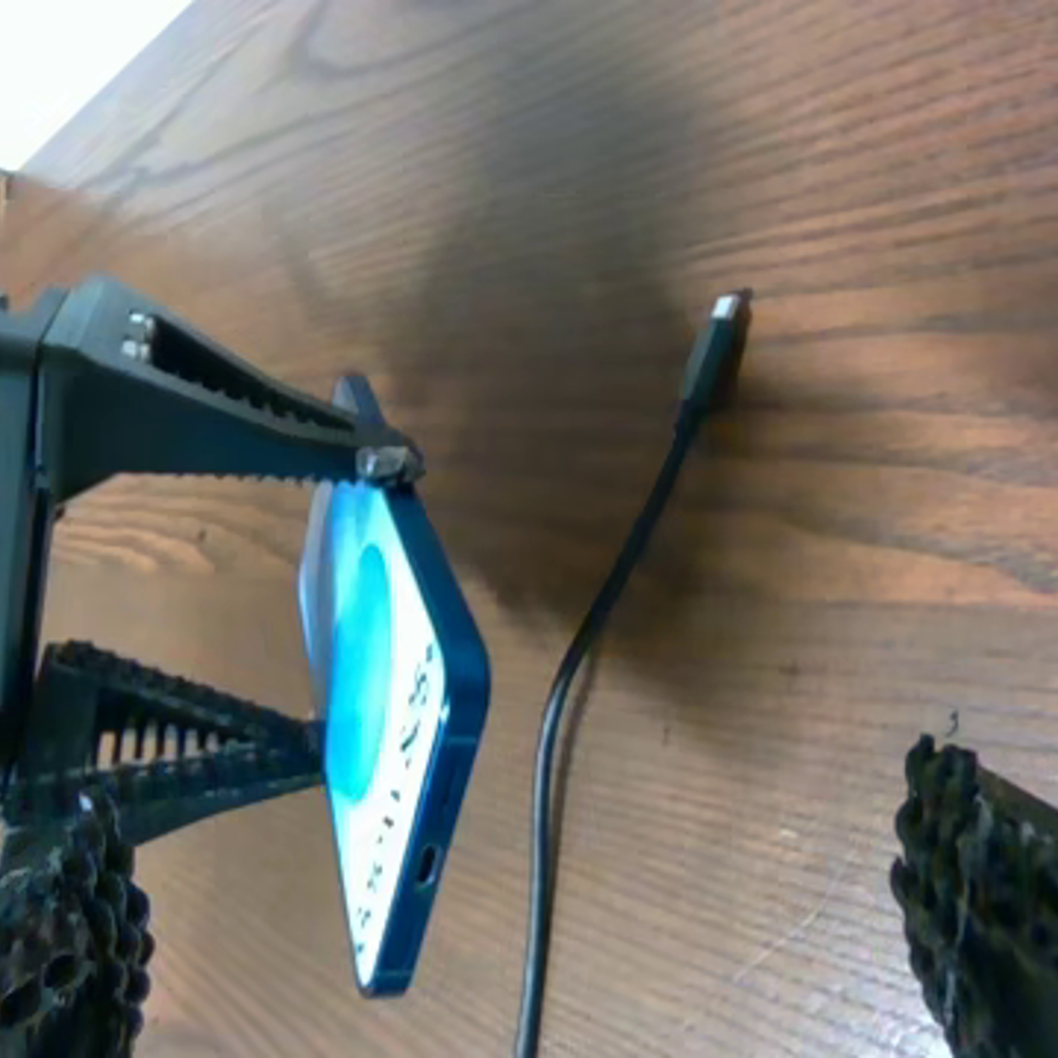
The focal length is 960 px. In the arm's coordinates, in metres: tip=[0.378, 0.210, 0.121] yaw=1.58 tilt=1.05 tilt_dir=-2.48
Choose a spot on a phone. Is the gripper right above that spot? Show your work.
Phone: pixel (395, 645)
Where the gripper would land: (987, 865)
Gap right in the image ≈ -0.064 m
Gap up in the image ≈ 0.038 m
Image right, in the arm's axes = (cos(yaw), sin(yaw)) = (cos(1.58), sin(1.58)) = (-0.009, 1.000)
Image up, in the arm's axes = (-sin(yaw), cos(yaw)) = (-1.000, -0.009)
Move = gap right * image right + gap up * image up = -0.064 * (-0.009, 1.000) + 0.038 * (-1.000, -0.009) = (-0.037, -0.064) m
Goal = tip + move = (0.378, 0.210) + (-0.037, -0.064) = (0.341, 0.146) m
Distance to move = sqrt((-0.037)^2 + (-0.064)^2) = 0.074 m
Lined up (within 0.02 m)? 0.074 >= 0.02, so no
